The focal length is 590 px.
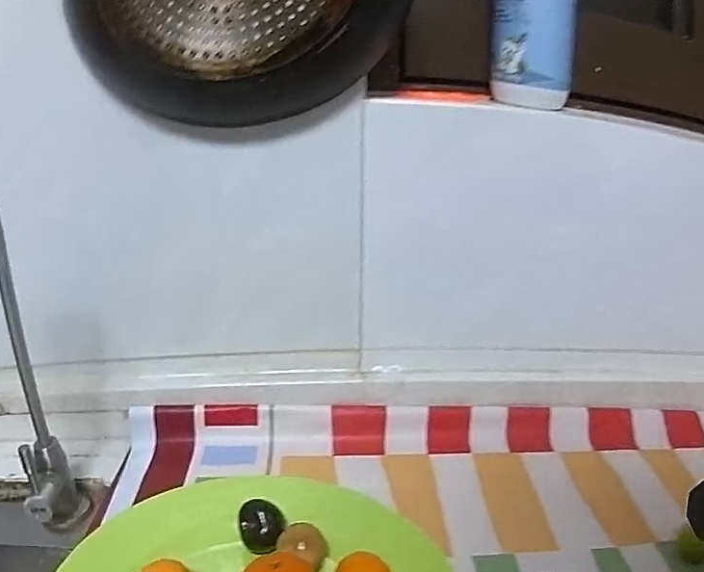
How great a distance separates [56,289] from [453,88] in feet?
1.124

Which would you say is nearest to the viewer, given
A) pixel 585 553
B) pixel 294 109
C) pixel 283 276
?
pixel 585 553

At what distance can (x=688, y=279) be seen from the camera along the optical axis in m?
0.442

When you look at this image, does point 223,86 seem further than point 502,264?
No

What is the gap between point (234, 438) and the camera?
428 millimetres

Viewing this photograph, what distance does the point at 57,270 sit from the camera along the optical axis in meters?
0.412

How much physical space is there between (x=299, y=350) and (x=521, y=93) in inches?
10.01

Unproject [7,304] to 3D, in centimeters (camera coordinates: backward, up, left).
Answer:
(-31.6, -0.1, 20.7)

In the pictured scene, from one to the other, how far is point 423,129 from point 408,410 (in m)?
0.207

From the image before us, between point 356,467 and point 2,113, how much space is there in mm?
371

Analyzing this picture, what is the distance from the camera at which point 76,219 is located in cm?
40.2

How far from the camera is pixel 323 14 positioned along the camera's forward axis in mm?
331

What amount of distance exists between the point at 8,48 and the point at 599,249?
0.463 meters

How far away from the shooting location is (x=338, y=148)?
400 millimetres

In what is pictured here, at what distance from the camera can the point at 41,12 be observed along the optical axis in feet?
1.149

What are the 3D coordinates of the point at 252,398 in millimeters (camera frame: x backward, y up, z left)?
(-435, -83, 75)

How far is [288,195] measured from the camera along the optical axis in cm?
40.9

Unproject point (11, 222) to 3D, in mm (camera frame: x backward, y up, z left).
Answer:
(-397, 61, 255)

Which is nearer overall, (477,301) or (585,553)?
(585,553)

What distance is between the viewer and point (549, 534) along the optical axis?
33.3 cm

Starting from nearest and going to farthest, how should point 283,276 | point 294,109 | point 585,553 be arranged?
1. point 585,553
2. point 294,109
3. point 283,276

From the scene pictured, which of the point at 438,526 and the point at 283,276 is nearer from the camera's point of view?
the point at 438,526

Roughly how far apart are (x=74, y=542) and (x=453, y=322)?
0.319 m
